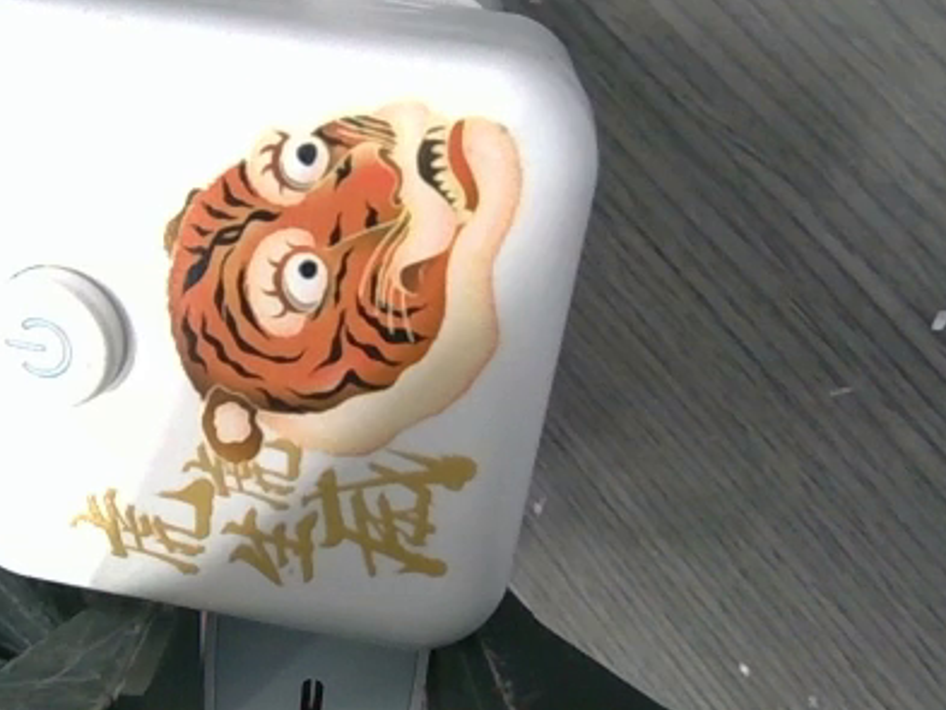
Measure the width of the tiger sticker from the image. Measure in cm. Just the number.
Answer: 2.7
